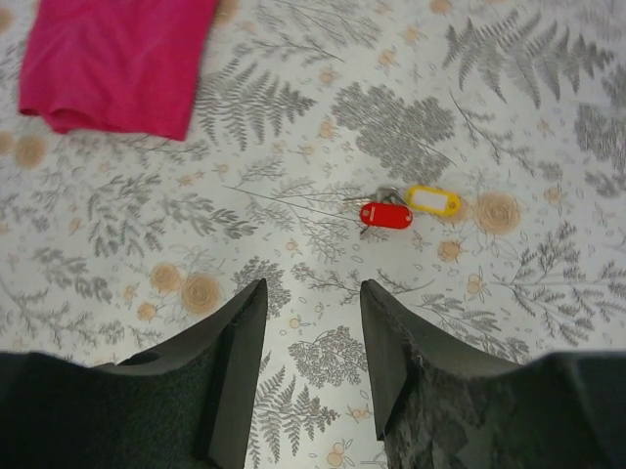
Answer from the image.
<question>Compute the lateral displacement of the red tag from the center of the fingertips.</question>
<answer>Right by 0.065 meters.</answer>
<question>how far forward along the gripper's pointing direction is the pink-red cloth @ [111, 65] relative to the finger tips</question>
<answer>0.308 meters.</answer>
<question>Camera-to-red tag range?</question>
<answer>0.347 meters.</answer>
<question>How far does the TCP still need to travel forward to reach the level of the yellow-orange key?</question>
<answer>0.166 meters.</answer>
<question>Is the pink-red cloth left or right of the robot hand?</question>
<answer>Left.</answer>
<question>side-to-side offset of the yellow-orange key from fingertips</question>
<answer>Right by 0.112 meters.</answer>
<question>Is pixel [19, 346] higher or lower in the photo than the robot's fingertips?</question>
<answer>Lower.</answer>
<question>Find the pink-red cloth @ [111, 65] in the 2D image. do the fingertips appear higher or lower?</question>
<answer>Lower.</answer>
